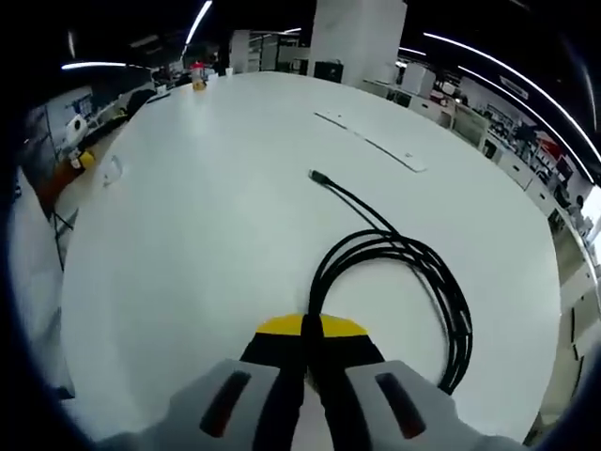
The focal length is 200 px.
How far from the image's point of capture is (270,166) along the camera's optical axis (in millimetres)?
254

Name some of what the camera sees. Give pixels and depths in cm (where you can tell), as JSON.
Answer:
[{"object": "black cable", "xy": [434, 270]}, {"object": "white table", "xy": [217, 217], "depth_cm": 18.6}]

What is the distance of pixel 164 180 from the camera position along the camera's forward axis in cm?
22.0

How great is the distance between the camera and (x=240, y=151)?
0.913 ft

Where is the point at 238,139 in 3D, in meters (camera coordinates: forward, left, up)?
(0.309, 0.128, 0.159)

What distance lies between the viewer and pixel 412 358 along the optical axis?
0.114m

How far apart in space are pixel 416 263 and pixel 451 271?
52 mm

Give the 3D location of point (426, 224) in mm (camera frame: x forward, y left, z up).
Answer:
(213, -141, 7)

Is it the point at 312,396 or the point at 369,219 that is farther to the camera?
the point at 369,219

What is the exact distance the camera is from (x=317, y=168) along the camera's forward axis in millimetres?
261

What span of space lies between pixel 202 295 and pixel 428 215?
0.861ft

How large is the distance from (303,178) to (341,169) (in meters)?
0.060

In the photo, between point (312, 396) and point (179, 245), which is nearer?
point (312, 396)

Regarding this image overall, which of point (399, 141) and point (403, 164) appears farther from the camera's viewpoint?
point (399, 141)

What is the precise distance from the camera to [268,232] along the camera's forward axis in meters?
0.181

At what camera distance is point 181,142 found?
30.2 cm

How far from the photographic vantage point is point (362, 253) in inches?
6.51

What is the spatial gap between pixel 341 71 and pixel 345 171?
119.00 inches
